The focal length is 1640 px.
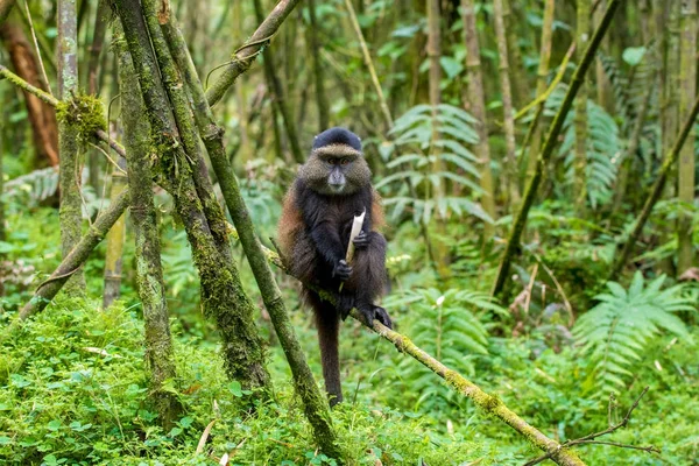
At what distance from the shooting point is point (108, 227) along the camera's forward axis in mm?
8750

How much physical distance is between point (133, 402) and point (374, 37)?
54.3 ft

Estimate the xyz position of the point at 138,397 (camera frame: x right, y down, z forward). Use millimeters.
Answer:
(-987, 769, 7645)

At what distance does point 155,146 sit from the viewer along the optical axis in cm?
723

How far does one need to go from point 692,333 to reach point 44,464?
8.28m

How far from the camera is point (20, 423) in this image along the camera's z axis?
700 centimetres

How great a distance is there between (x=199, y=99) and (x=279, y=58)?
1541cm

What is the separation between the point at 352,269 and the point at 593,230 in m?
6.78

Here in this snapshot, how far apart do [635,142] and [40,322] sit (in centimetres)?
991

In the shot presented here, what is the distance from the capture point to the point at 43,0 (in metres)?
24.9

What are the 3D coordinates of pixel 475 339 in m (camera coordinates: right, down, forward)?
(1.05, 0.88, 13.56)

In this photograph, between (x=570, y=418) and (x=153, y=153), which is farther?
(x=570, y=418)

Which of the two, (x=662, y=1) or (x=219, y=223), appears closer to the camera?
(x=219, y=223)

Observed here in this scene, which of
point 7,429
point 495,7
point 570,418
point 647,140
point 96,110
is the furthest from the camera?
point 647,140

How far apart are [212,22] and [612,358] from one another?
2226cm

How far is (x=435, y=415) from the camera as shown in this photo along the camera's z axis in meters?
12.3

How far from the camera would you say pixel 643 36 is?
19.4 metres

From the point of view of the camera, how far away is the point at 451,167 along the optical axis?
19.0 meters

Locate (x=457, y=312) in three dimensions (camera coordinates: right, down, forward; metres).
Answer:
(0.89, 0.66, 13.52)

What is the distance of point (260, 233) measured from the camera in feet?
50.6

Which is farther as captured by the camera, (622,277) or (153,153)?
(622,277)

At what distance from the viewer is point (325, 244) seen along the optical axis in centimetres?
1048

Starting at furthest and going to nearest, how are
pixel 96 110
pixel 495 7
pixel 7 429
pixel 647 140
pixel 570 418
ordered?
pixel 647 140 → pixel 495 7 → pixel 570 418 → pixel 96 110 → pixel 7 429
